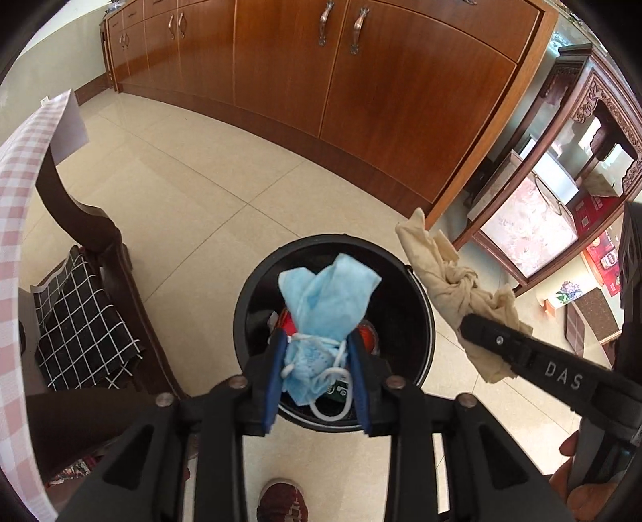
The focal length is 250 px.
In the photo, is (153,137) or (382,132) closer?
(382,132)

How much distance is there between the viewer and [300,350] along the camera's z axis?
0.323ft

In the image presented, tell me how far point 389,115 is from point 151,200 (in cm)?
70.1

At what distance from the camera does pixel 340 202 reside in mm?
682

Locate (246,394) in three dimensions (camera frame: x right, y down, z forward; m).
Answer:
(-0.022, 0.039, 0.070)

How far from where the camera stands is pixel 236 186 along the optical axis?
0.659 m

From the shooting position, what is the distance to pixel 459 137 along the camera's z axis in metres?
0.410

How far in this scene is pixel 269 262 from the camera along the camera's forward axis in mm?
290

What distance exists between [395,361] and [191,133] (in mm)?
1015

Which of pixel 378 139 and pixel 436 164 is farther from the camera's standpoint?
pixel 378 139

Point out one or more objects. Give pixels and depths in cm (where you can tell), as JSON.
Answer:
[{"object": "long wooden cabinet", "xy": [361, 100], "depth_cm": 48.4}, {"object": "pink checked cloth", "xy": [16, 193]}, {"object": "black grid cushion", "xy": [80, 321]}, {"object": "carved side table", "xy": [562, 193]}, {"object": "crumpled blue face mask", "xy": [325, 305], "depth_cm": 10.5}, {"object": "black round trash bin", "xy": [249, 309], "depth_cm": 26.8}]

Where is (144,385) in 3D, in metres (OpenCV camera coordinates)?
(-0.287, 0.189, 0.312)

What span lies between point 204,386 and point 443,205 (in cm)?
70.0

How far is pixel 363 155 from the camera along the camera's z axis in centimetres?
61.6

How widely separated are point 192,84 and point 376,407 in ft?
3.897

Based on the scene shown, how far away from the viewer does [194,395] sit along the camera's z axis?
1.319 feet

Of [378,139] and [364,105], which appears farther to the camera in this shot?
[378,139]

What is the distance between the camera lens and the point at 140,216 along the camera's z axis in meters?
0.572
